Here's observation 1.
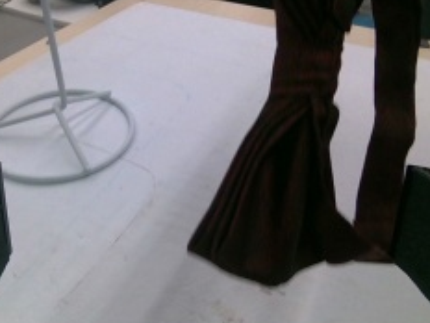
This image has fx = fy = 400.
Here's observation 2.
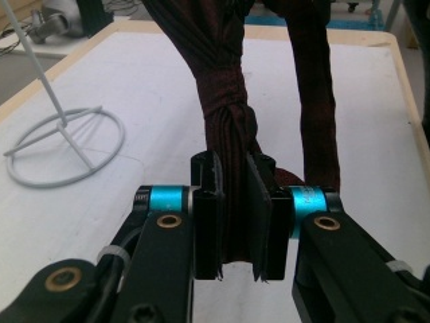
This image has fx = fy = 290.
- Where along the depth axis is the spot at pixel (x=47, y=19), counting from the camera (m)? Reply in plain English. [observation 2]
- The photo places the spot at pixel (x=47, y=19) at a depth of 2.028 m.
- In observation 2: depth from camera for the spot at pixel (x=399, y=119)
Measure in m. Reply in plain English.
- The camera sees the spot at pixel (x=399, y=119) at a depth of 0.350 m.
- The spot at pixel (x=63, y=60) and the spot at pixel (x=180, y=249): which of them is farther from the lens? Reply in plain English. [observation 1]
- Between the spot at pixel (x=63, y=60) and the spot at pixel (x=180, y=249), the object deeper in the scene is the spot at pixel (x=63, y=60).
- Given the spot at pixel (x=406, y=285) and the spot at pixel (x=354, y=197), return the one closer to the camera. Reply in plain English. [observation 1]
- For the spot at pixel (x=406, y=285) versus the spot at pixel (x=354, y=197), closer to the camera is the spot at pixel (x=406, y=285).
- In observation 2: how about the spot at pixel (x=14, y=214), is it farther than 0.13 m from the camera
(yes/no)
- Yes.
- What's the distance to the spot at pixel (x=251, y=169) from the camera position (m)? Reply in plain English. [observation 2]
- Relative to the camera, the spot at pixel (x=251, y=169) sits at a depth of 0.091 m.
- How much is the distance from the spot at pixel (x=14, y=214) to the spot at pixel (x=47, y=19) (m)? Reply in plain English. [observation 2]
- The 3D distance between the spot at pixel (x=14, y=214) and the spot at pixel (x=47, y=19) comes to 2.301 m.
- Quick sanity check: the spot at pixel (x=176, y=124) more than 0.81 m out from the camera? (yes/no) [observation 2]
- No.
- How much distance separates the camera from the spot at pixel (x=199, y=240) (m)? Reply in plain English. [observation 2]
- The scene depth at the spot at pixel (x=199, y=240) is 0.079 m.
